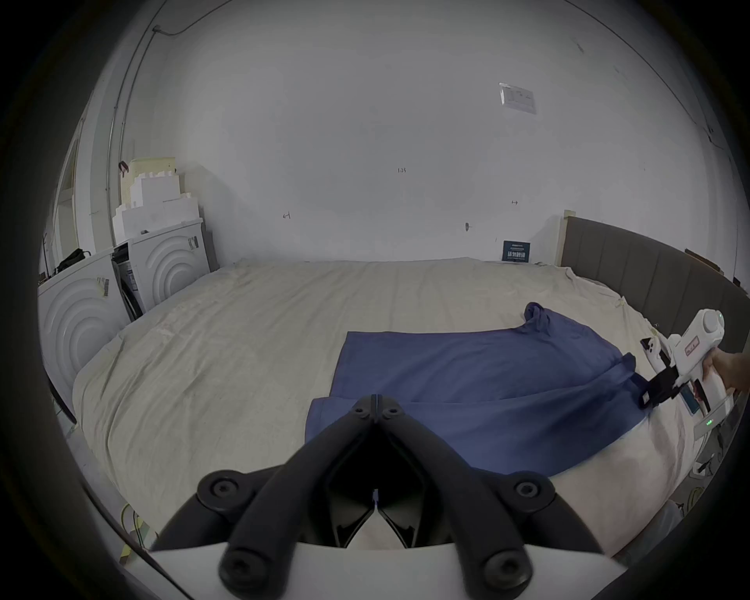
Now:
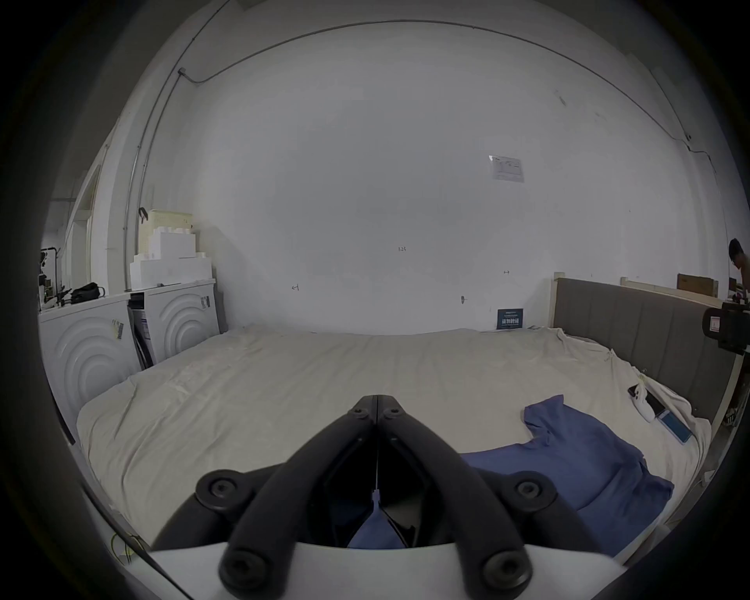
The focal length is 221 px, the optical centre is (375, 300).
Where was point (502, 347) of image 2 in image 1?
[509, 278]
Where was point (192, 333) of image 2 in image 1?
[182, 276]
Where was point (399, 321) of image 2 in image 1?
[398, 247]
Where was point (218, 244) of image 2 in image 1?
[203, 183]
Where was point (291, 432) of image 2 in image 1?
[276, 362]
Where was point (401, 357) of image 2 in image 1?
[400, 281]
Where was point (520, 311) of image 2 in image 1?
[527, 245]
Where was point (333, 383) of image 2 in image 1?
[325, 307]
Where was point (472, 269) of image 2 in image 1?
[478, 195]
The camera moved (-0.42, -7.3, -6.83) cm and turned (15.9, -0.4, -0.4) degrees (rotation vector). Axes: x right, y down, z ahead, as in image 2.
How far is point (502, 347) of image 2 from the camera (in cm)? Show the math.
In image 1: (509, 278)
Lens distortion: too large to triangulate
Depth by eye: about 86.0 cm
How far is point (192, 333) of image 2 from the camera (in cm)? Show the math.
In image 1: (182, 276)
Lens distortion: too large to triangulate
Depth by eye: about 101.9 cm
